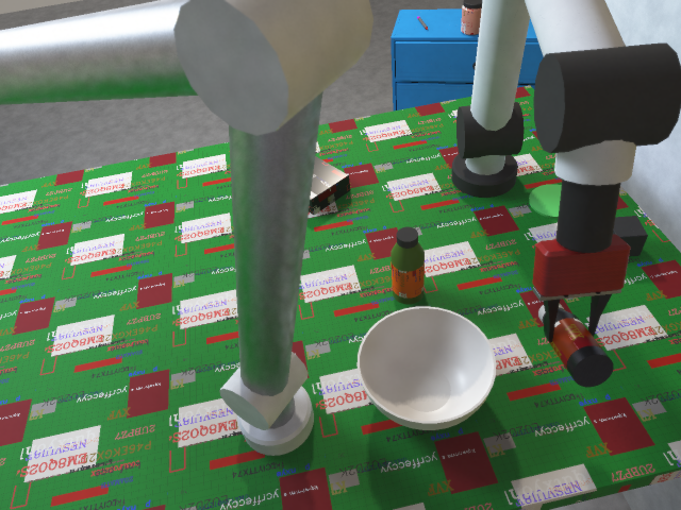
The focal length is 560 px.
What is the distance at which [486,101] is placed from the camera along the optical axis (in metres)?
0.875

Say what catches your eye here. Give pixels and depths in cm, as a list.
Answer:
- bottle (408, 267): 78.4 cm
- bowl (426, 368): 75.8 cm

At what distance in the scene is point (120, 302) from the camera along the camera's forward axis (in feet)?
2.965

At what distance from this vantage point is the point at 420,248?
0.787 metres

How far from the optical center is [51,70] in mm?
368

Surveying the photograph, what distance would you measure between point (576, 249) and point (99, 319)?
70.7 centimetres

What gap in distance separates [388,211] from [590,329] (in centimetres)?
45.1

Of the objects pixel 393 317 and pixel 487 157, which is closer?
pixel 393 317

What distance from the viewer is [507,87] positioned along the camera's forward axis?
85.2cm

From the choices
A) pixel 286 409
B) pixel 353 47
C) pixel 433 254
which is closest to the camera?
pixel 353 47

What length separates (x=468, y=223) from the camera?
95.4cm

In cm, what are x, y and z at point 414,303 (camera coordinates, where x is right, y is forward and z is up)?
(11.2, 84.3, -7.3)

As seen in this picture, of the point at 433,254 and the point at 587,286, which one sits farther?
the point at 433,254

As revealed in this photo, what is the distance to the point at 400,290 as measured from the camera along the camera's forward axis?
0.825m

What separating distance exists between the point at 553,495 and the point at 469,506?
9.6 centimetres

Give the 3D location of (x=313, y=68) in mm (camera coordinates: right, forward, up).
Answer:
(-13, 270, 90)

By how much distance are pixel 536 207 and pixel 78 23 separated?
792 mm

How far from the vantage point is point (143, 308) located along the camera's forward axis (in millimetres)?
889
